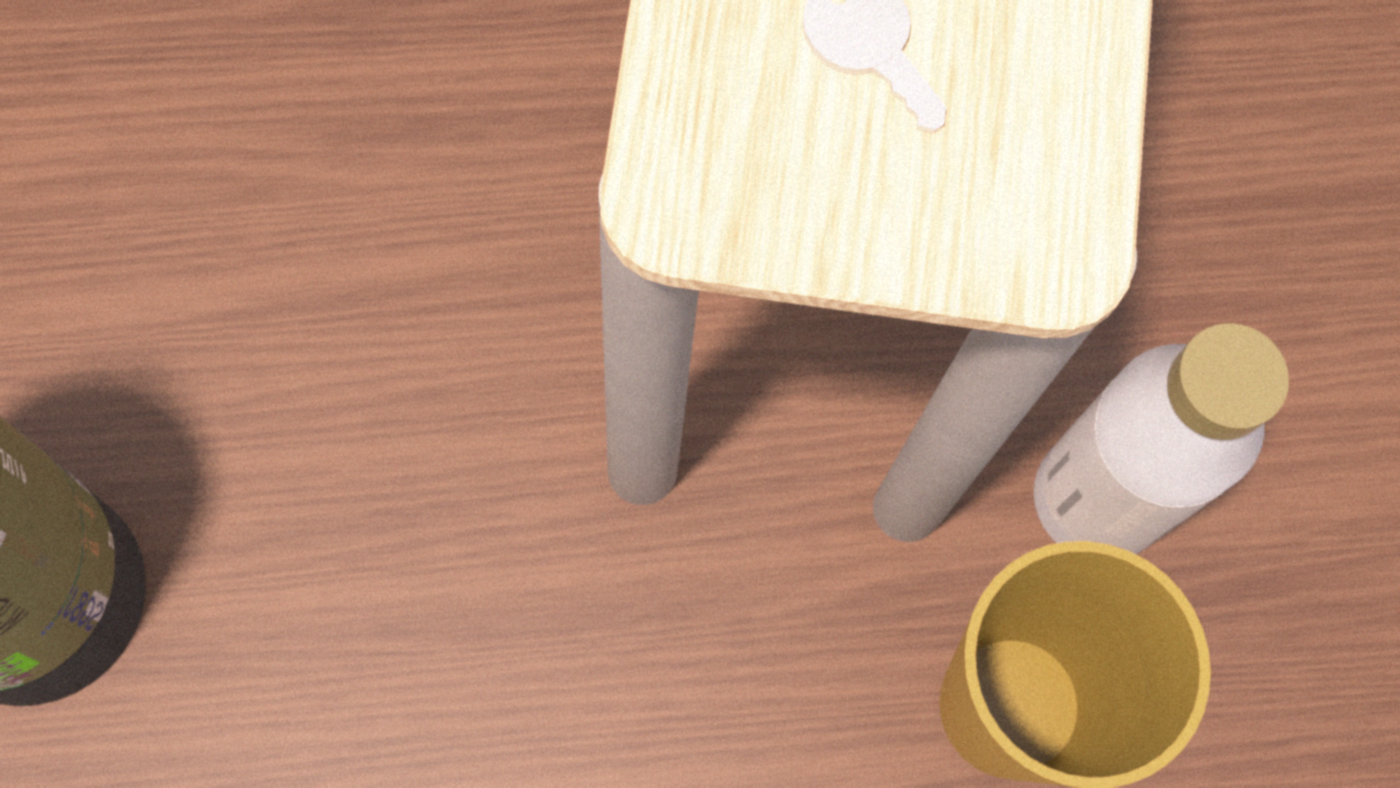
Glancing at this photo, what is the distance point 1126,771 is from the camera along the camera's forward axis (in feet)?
1.666

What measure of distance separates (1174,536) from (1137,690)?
90mm

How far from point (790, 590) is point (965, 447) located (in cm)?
13.4

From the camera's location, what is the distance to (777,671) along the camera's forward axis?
61.3 cm

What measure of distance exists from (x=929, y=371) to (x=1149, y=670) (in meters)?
0.144

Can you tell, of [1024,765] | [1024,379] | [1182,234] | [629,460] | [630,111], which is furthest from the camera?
[1182,234]

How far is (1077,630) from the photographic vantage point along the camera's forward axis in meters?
0.584

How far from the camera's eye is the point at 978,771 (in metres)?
0.607

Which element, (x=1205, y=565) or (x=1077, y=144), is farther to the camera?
(x=1205, y=565)

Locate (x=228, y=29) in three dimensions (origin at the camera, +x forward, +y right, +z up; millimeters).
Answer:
(672, -175, 135)

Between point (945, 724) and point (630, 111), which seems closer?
point (630, 111)

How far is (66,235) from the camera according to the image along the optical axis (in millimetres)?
647

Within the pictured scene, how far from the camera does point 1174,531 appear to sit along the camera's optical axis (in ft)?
2.077

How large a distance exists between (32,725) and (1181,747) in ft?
1.204

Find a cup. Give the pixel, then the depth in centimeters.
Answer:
(1077, 670), 60.4 centimeters

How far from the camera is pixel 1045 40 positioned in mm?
405

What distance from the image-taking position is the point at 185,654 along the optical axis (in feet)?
1.991

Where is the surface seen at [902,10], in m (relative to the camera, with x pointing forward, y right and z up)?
(0.402, 0.045, 0.085)
